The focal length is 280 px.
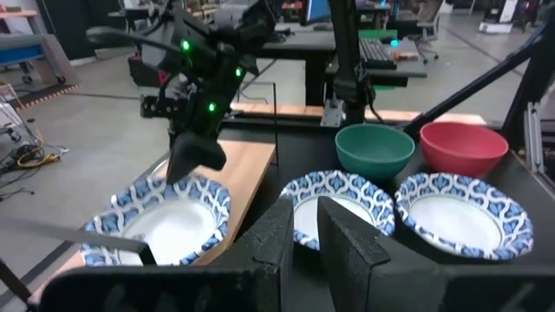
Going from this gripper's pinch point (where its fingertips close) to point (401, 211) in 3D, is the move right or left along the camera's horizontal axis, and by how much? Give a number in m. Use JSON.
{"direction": "right", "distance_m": 0.173}

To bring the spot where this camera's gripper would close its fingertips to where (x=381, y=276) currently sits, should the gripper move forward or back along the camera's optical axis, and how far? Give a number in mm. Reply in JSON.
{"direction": "back", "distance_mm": 55}

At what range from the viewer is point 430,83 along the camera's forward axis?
341.4 cm

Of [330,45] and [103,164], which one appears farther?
[103,164]

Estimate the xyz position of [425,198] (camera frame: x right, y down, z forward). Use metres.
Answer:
(0.254, 0.068, 0.488)

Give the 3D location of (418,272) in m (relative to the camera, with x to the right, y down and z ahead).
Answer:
(0.021, 0.017, 0.042)

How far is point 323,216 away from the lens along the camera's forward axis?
9.4cm

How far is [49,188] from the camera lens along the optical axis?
81.38 inches

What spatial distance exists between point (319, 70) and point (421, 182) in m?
0.718

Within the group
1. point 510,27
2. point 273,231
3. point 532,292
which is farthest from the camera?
point 510,27

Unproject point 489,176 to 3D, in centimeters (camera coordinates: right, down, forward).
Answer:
(41.4, 3.4, 55.0)

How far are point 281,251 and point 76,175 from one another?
8.792 feet

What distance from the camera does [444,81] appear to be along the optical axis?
3.486 meters

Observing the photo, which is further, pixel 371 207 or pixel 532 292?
pixel 371 207

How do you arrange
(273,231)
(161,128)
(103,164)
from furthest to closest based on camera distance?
(161,128), (103,164), (273,231)

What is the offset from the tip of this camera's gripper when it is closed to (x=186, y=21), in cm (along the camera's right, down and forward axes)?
(-11.6, -17.7, 20.9)

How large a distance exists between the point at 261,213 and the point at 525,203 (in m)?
0.460

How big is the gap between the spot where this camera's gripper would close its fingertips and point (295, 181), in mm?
385

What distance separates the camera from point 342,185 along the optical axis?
50.5 cm

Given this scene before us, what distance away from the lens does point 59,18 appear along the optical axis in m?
4.172

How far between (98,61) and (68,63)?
116.6 centimetres

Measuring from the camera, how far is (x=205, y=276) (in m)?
0.035

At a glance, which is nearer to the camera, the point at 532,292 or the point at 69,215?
the point at 532,292

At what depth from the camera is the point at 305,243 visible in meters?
0.374

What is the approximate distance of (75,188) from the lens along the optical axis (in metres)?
2.058

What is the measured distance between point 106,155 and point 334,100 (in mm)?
2327

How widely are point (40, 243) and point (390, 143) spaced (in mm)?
1969
